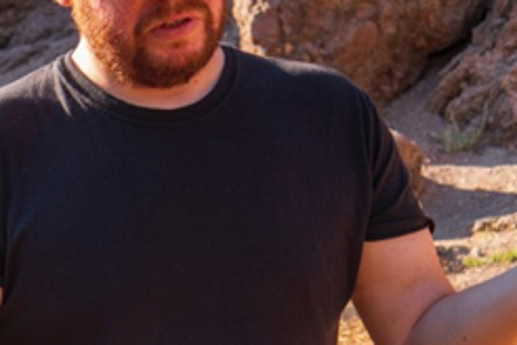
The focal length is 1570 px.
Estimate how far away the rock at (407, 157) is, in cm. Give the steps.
Opposite edges: (392, 129), (418, 196)
True size: about 34.9 cm
Size in the image = sqrt((418 - 392)^2 + (196 - 129)^2) = 72 px
Distance = focal length * true size / size in the image = 1570 * 34.9 / 72 = 761.0 cm
